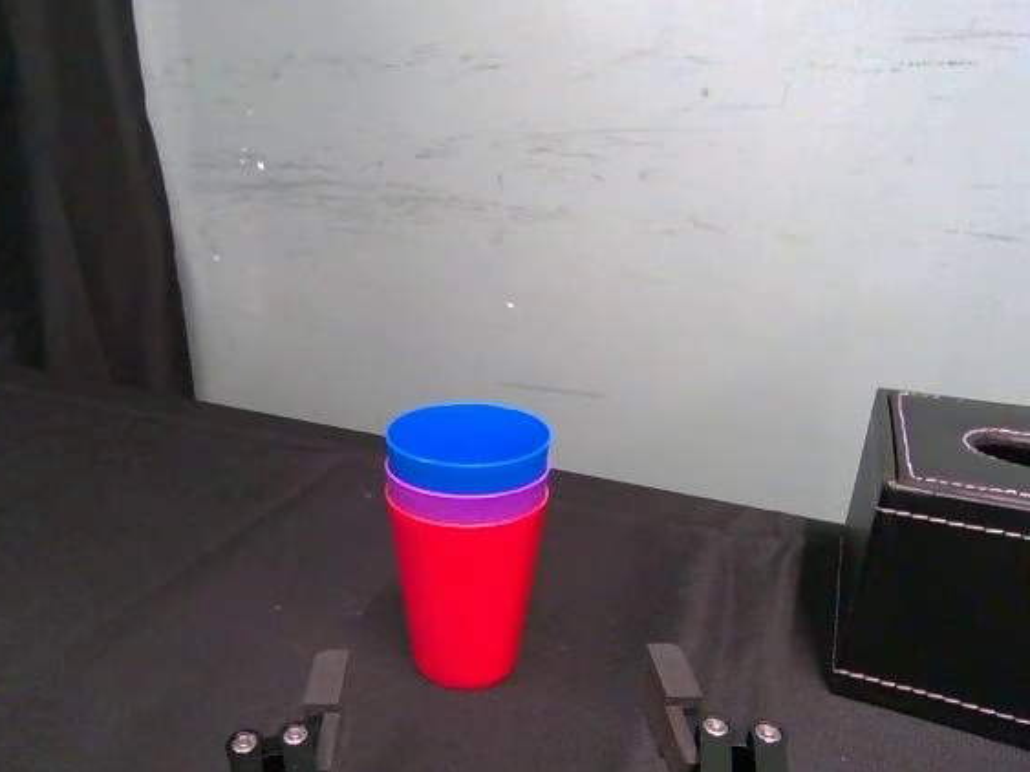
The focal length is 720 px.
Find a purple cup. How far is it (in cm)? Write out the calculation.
Position in the image: (438, 507)
Opposite edges: (388, 491), (542, 501)
Size in pixels = √((542 − 388)² + (501 − 491)²) = 154 px
Real size ≈ 5.7 cm
Distance from the camera = focal length × real size ÷ size in pixels = 720 × 5.7 ÷ 154 = 26.6 cm
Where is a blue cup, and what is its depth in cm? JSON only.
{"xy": [450, 447], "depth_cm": 30.2}
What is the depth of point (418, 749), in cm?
26.6
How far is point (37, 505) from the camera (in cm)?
44.1
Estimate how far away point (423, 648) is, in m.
0.297
